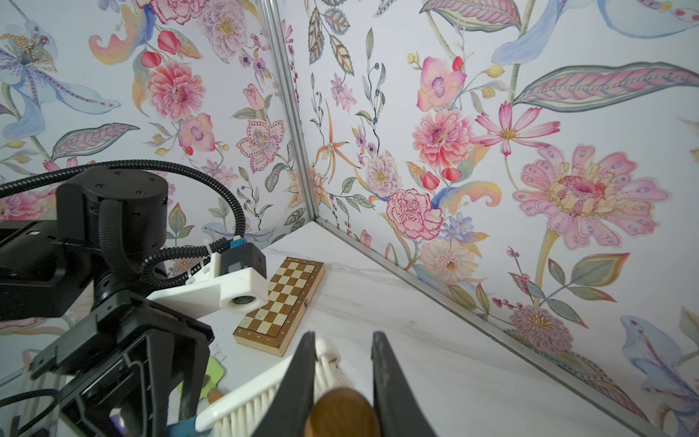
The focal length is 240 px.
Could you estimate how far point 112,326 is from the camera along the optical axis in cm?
16.1

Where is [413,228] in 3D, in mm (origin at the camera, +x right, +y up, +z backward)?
(181, -44, -613)

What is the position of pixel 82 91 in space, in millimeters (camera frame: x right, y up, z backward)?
(-548, 232, -514)

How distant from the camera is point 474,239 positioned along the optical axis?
499 mm

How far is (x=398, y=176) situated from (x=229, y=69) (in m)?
0.538

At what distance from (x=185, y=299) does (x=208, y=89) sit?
637mm

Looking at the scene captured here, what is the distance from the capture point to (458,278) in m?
0.562

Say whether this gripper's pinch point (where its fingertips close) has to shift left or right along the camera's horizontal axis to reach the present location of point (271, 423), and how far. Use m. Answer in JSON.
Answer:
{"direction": "left", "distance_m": 0.017}

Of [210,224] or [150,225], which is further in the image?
[210,224]

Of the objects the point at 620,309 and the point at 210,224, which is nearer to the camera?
the point at 620,309

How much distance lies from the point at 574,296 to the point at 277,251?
0.716 meters

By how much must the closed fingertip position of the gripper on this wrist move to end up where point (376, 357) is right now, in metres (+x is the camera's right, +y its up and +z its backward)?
(0.011, 0.005, 0.014)

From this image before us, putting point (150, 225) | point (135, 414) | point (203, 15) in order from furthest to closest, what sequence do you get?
point (203, 15) > point (150, 225) > point (135, 414)

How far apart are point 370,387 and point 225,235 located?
0.599 m

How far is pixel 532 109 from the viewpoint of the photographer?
0.347 m

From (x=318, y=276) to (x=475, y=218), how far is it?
0.397m

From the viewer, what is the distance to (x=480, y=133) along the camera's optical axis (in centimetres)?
41.3

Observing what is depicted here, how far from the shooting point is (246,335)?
0.529 meters

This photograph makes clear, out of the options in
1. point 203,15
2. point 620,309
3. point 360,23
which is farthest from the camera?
point 203,15

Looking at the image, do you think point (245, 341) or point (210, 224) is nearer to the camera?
point (245, 341)

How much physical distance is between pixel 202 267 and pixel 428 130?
17.52 inches

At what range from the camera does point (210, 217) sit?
75.0 cm

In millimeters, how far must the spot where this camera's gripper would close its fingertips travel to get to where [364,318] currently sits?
500

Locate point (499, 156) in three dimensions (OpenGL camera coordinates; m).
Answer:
(0.262, 0.083, -0.404)

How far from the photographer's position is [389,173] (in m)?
0.608

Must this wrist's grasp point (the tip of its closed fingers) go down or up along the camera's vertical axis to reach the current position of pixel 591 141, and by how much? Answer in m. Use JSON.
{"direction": "up", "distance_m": 0.132}

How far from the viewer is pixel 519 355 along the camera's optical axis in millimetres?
459
